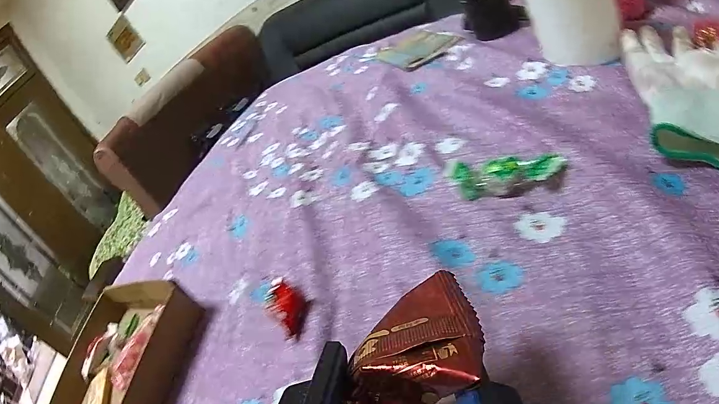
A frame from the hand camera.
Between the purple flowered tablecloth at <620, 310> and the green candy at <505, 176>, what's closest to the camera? The purple flowered tablecloth.
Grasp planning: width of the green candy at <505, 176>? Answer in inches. 0.9 inches.
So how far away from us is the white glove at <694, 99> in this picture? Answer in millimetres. 162 millimetres.
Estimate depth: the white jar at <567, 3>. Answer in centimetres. 22.6 centimetres.
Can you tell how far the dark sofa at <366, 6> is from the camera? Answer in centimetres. 121.6 centimetres.
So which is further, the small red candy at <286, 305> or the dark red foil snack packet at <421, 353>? The small red candy.
